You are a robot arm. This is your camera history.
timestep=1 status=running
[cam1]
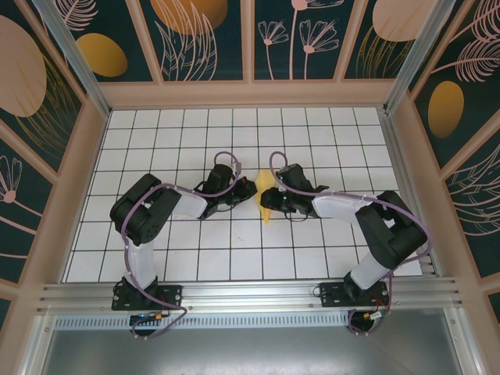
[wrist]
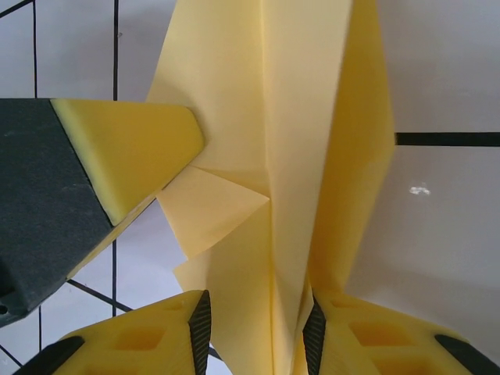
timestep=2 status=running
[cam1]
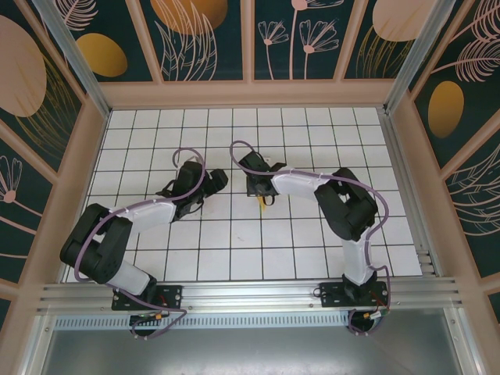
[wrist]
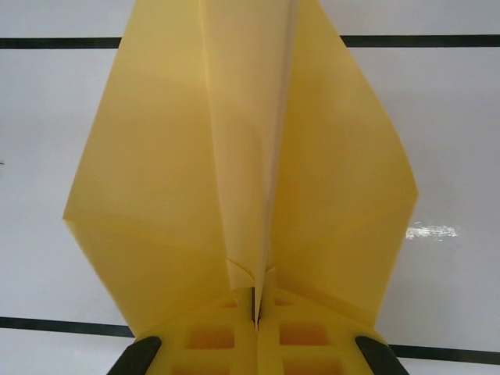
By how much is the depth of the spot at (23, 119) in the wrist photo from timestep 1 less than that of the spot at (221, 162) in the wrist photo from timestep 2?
2.5 cm.
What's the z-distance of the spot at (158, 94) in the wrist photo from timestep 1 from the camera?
Roughly 10.8 cm.
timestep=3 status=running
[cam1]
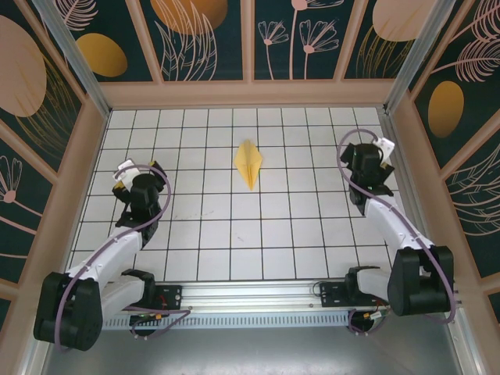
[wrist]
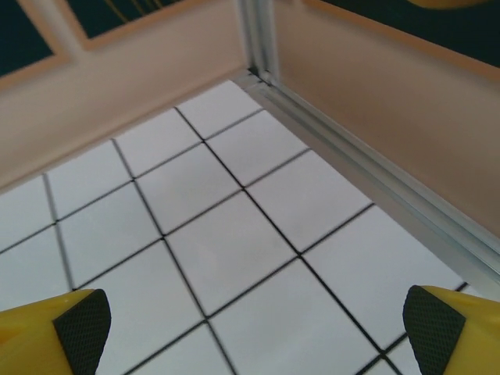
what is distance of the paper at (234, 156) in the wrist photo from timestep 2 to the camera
Roughly 10.1 cm.
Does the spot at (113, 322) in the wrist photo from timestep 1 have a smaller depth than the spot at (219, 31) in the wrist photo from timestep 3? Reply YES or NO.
YES.
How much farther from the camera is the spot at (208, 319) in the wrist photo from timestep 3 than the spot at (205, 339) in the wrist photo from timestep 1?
17.8 cm.
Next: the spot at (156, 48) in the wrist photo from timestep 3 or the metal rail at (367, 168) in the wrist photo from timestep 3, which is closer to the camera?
The metal rail at (367, 168) in the wrist photo from timestep 3.
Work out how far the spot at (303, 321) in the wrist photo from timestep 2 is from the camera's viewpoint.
Roughly 6.9 cm.
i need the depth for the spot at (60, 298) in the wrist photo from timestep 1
Roughly 22.6 cm.
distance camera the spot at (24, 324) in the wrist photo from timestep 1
Roughly 26.5 cm.
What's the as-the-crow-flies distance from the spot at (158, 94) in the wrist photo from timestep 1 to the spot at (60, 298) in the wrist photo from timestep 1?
Roughly 19.5 cm.
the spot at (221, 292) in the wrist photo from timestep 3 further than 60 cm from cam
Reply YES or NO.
NO.
